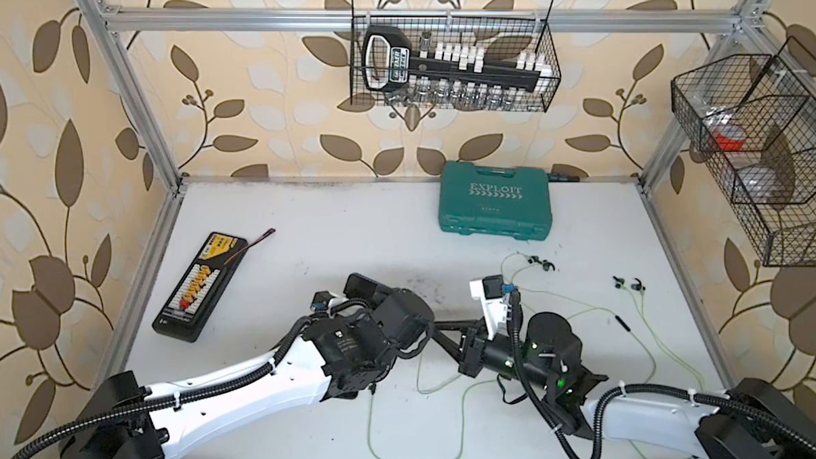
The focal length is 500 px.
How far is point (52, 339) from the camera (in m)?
0.85
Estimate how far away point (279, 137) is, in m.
1.18
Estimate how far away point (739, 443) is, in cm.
45.1
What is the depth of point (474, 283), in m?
0.75
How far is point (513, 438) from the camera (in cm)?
84.5
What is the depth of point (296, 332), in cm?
54.8
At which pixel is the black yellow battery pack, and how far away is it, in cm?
(188, 310), 95.9 cm
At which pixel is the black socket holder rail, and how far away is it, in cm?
(440, 71), 85.2 cm
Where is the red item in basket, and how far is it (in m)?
(730, 137), 0.822 m
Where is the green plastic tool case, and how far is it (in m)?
(517, 203), 1.127 m
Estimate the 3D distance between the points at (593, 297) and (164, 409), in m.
0.86
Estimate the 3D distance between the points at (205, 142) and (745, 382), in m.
1.10
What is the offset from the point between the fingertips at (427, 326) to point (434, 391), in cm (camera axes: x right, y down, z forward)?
2.2, 13.5, 9.2
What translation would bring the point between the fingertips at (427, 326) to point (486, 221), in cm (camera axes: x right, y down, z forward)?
15.7, -17.5, 28.8
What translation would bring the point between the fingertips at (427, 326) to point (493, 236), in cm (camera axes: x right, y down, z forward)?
17.5, -14.2, 29.7
